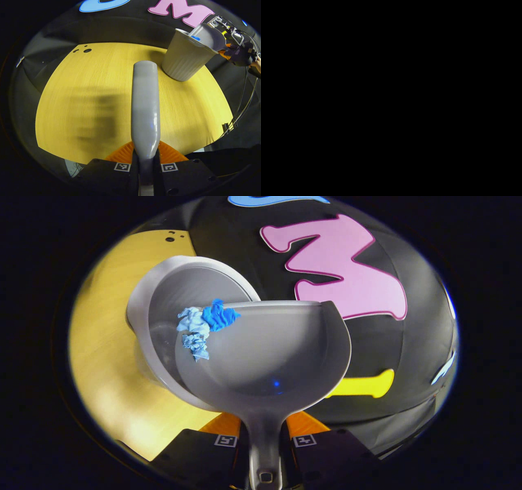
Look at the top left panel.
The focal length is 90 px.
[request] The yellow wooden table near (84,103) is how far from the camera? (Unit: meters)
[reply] Roughly 0.279 meters from the viewpoint.
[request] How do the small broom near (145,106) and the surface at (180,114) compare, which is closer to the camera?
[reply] The small broom near (145,106), it seems.
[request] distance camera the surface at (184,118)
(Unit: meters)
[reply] Its depth is about 0.281 meters.
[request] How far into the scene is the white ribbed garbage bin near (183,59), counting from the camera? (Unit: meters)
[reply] It's 0.278 meters away.
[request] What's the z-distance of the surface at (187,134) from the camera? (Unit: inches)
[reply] Maybe 9.7 inches.
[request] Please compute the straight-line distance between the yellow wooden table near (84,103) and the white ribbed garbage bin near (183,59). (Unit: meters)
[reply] roughly 0.400 meters
